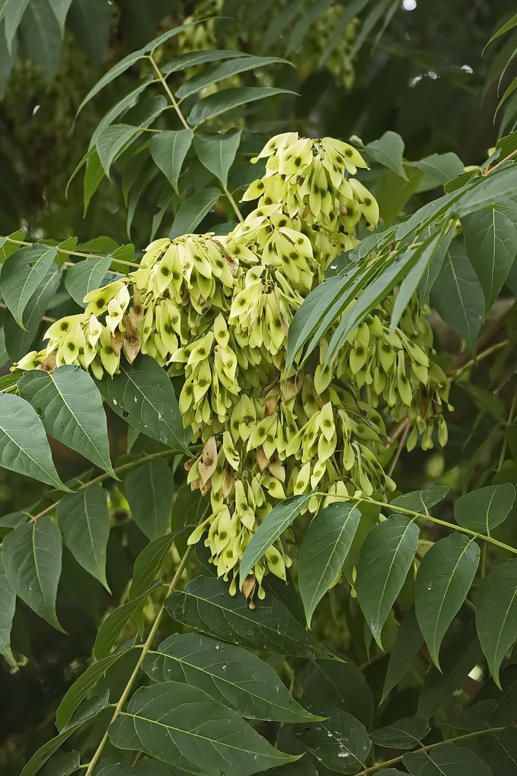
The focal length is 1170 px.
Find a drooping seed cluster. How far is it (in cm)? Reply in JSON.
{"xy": [247, 347], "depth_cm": 78.9}
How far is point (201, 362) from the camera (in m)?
0.78
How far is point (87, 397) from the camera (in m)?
0.76
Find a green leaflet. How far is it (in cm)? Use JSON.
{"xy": [226, 677], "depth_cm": 76.9}
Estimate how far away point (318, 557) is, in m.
0.74
